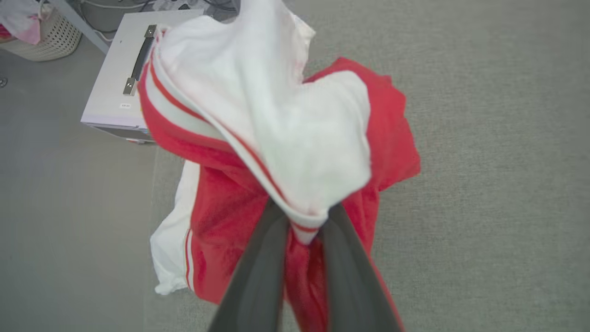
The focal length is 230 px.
Q: Is the spot at pixel x=358, y=106 more distant from the camera than 20 centimetres? Answer yes or no.
A: No
Q: Camera distance of the spot at pixel x=432, y=305? Round it. Say it as you would aloud.
A: Sixteen centimetres
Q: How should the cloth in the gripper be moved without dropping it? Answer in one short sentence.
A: Keep a firm pinch on the fabric and lift it slowly so it doesn't slip or snag.
Q: If I'm looking through this camera, how far away is the white case at x=122, y=78? Round it. Say it as you would aloud.
A: Fifty-three centimetres
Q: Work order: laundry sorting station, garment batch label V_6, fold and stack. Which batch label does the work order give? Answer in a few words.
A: Batch label V_6
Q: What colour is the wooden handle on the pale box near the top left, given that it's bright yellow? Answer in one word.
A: Black
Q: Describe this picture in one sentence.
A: A dark two-fingered gripper holds a piece of red and white fabric above a grey surface, with a pale box and a woven-looking basket near the top left.
